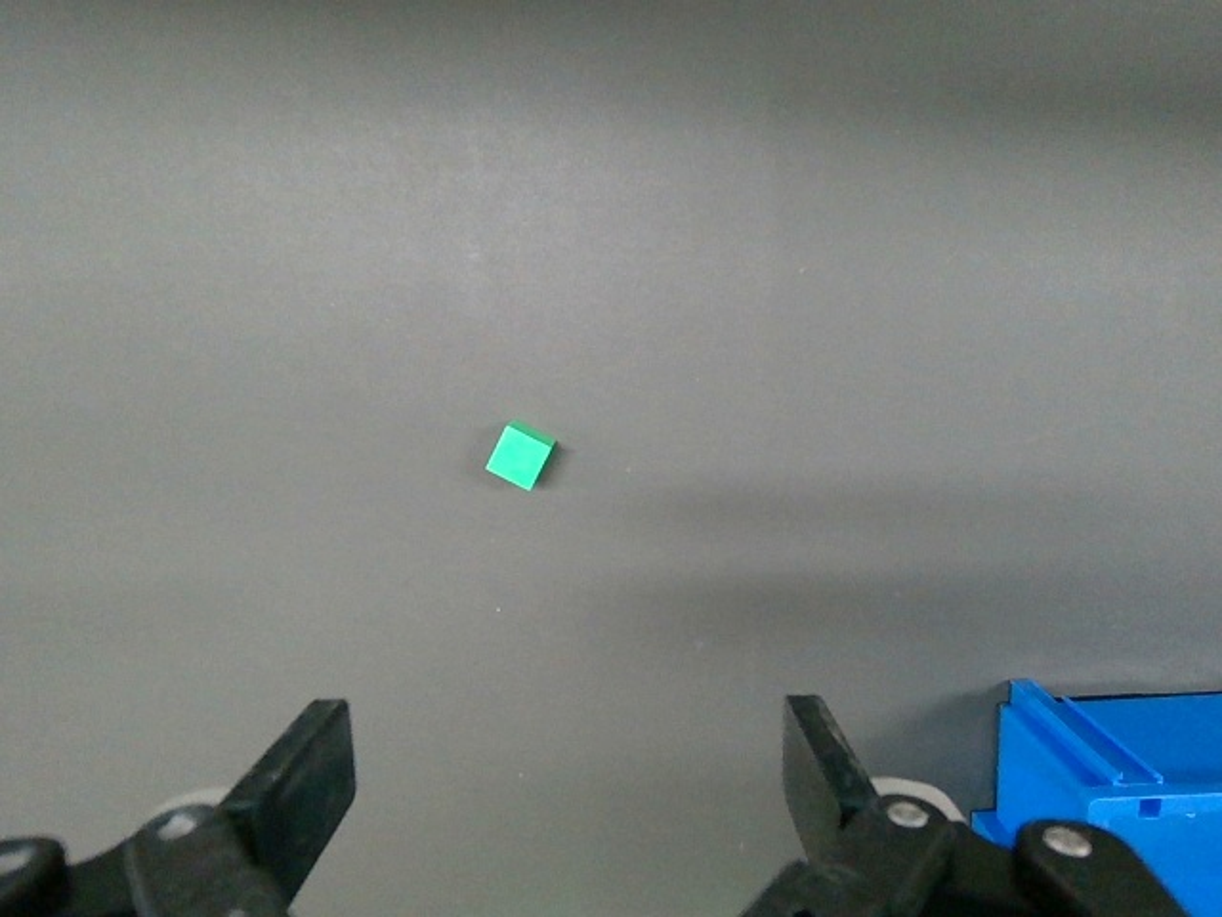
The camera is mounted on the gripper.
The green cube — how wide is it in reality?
0.037 m
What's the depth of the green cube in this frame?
0.544 m
